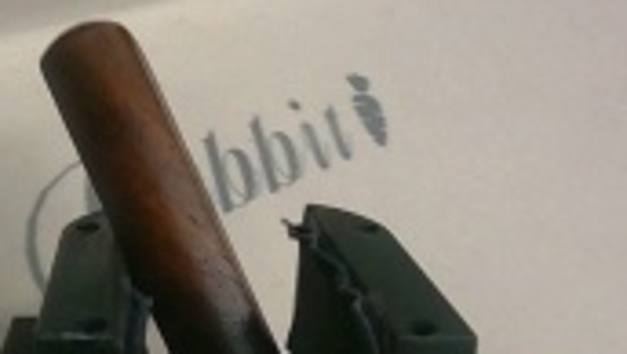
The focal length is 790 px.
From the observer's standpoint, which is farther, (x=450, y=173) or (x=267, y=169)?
(x=450, y=173)

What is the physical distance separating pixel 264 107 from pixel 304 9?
0.123 feet

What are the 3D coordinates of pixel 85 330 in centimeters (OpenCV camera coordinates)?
(-2.2, 1.4, 7.2)

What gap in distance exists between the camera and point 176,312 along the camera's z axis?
8.4 cm

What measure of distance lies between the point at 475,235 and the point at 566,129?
0.061 meters

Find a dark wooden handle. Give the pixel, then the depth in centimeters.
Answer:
[173,209], 8.4 centimeters

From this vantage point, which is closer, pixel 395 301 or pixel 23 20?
pixel 395 301

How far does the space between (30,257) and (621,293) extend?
148 mm

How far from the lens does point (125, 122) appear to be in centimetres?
8.4

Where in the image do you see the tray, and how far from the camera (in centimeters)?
(555, 140), 23.1 centimeters

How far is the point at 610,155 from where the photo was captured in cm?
24.2

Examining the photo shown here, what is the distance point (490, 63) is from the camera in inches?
9.18

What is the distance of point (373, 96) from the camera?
0.198 meters

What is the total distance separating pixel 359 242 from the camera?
95 millimetres

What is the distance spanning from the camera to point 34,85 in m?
0.144

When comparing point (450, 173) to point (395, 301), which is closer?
point (395, 301)

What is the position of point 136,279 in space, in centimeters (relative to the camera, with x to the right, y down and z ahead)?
(-2.0, 1.1, 8.6)

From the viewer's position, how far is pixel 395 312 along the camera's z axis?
8.0 cm
